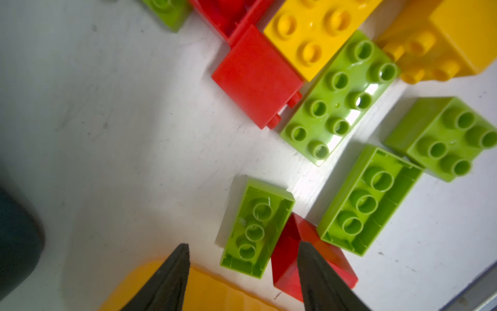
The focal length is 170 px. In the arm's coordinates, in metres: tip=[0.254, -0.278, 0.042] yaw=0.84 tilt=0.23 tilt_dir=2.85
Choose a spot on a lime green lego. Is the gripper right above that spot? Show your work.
Lime green lego: pixel (359, 72)
Spot straight below the gripper: (247, 224)
Offset right in the picture: about 0.059 m
Offset up in the picture: about 0.088 m
Picture right, in the arm's axes = (cos(yaw), sin(yaw)) = (cos(0.84), sin(0.84)) = (0.667, 0.745)
Picture up, in the arm's axes = (-sin(yaw), cos(yaw)) = (-0.745, 0.667)
Move = offset right * picture right + offset up * picture up = 0.059 * (0.667, 0.745) + 0.088 * (-0.745, 0.667) = (-0.026, 0.103) m
Target = tip + move = (0.254, -0.278) + (-0.026, 0.103) = (0.228, -0.175) m
Distance to move = sqrt((-0.026)^2 + 0.103^2) = 0.106 m
Lined up (within 0.02 m)? 0.106 >= 0.02, so no
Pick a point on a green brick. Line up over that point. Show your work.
Green brick: pixel (266, 205)
Spot straight below the gripper: (247, 224)
Offset right in the picture: about 0.013 m
Offset up in the picture: about 0.013 m
Picture right, in the arm's axes = (cos(yaw), sin(yaw)) = (cos(0.84), sin(0.84)) = (0.667, 0.745)
Picture up, in the arm's axes = (-sin(yaw), cos(yaw)) = (-0.745, 0.667)
Move = offset right * picture right + offset up * picture up = 0.013 * (0.667, 0.745) + 0.013 * (-0.745, 0.667) = (-0.001, 0.018) m
Target = tip + move = (0.254, -0.278) + (-0.001, 0.018) = (0.253, -0.260) m
Distance to move = sqrt((-0.001)^2 + 0.018^2) = 0.018 m
Already lined up (within 0.02 m)? 0.018 < 0.02, so yes
